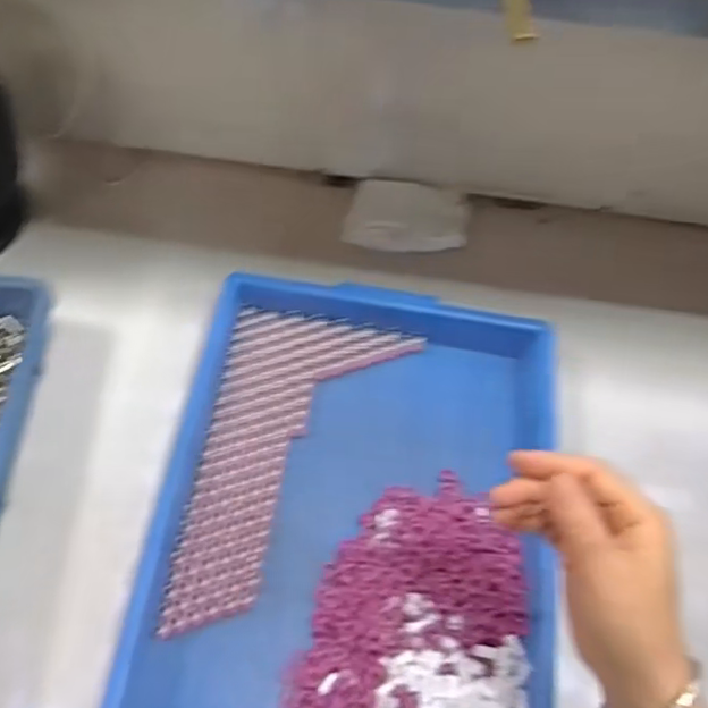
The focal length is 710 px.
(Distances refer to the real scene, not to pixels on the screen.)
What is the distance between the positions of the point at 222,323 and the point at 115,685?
0.298 metres

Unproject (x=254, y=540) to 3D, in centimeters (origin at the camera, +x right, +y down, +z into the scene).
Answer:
(-7.7, 14.4, 52.8)

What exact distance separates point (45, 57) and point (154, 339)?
10.60 inches

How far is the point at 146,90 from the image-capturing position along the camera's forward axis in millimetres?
671

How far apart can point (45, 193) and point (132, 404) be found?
258 millimetres

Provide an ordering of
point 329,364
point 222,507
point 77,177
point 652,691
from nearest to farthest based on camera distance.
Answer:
point 652,691, point 222,507, point 329,364, point 77,177

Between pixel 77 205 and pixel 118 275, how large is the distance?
9.2 centimetres

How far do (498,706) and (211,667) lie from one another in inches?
8.09

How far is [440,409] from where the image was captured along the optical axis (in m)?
0.626

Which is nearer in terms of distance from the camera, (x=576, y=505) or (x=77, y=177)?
(x=576, y=505)

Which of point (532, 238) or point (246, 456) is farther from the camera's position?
point (532, 238)

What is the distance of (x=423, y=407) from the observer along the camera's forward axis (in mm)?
627

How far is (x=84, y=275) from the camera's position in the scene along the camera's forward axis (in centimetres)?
67.4

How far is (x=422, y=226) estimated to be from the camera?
0.703 m

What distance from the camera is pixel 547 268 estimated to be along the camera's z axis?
74.8 centimetres

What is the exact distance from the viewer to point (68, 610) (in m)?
0.502

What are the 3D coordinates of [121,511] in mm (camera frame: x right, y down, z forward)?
(-189, 128, 550)

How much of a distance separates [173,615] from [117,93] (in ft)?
1.596

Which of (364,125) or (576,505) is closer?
(576,505)

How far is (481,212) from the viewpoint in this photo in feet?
2.426

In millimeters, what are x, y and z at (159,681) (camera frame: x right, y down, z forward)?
(-137, 231, 469)

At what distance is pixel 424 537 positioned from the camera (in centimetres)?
53.5

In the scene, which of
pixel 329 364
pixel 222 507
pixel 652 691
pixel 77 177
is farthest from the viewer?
pixel 77 177
